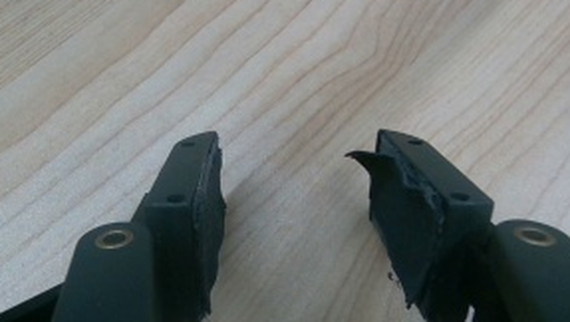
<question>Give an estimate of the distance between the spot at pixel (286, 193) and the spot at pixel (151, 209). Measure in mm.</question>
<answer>48 millimeters</answer>
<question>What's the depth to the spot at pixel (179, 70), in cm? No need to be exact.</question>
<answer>13 centimeters</answer>
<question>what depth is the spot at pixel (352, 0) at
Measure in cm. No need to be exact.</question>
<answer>14 centimeters</answer>
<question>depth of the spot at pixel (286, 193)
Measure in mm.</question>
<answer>114 millimeters</answer>
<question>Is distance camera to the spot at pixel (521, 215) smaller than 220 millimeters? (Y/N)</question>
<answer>Y</answer>
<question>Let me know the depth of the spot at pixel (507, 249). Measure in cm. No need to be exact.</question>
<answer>7 centimeters</answer>
